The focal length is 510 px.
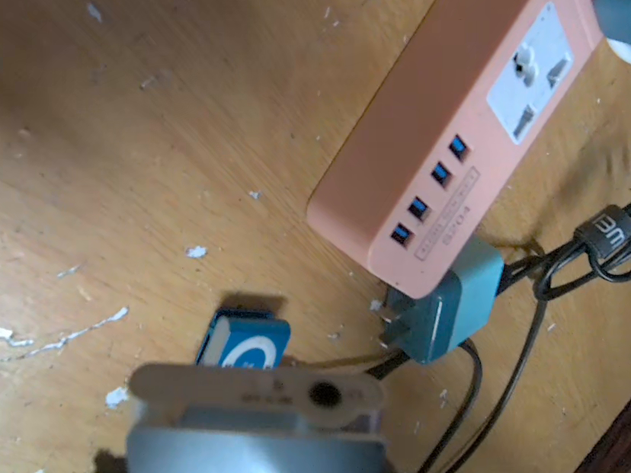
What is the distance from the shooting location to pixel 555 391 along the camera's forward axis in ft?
1.533

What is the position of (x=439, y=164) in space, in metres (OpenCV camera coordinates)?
(0.038, -0.022, 0.168)

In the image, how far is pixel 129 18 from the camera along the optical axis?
11.2 centimetres

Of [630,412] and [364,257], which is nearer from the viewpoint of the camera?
[364,257]

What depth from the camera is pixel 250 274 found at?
17.9 centimetres

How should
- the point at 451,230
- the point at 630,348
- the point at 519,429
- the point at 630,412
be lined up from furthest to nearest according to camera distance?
the point at 630,412, the point at 630,348, the point at 519,429, the point at 451,230

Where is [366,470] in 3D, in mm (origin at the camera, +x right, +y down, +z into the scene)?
(7, 33, 83)

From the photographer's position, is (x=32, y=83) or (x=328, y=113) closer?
(x=32, y=83)

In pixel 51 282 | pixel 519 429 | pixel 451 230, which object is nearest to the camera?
pixel 51 282

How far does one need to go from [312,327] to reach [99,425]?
8.9cm

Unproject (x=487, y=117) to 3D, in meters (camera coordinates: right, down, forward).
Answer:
(0.053, -0.036, 0.169)

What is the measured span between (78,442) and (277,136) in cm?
11.4

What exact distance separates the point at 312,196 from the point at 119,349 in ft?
0.258

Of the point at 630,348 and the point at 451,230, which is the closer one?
the point at 451,230

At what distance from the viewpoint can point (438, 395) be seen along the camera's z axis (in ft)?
1.073

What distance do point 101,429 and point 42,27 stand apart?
12.3cm

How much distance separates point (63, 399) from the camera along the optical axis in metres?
0.153

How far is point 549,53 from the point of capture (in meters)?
0.175

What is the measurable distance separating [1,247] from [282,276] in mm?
98

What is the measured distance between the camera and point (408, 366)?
0.943ft

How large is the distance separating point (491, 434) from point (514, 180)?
0.228 meters

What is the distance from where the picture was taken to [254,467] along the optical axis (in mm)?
81

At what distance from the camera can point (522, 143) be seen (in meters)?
0.190
